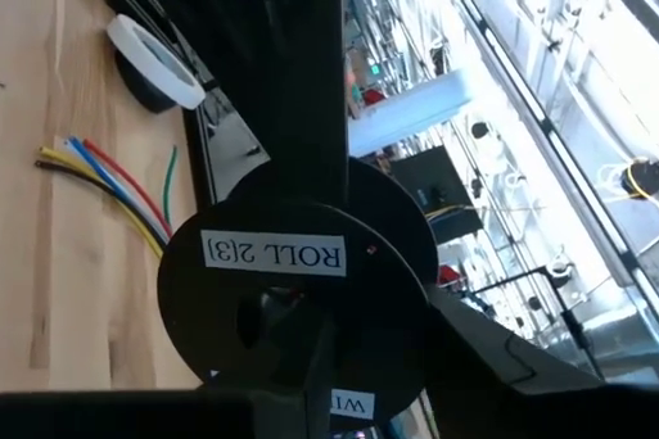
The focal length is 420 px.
For alignment with the white label at x=275, y=253, is a left correction of the hand required?
yes

wrist cam says up or down from the tool axis for the white label at x=275, y=253?
up

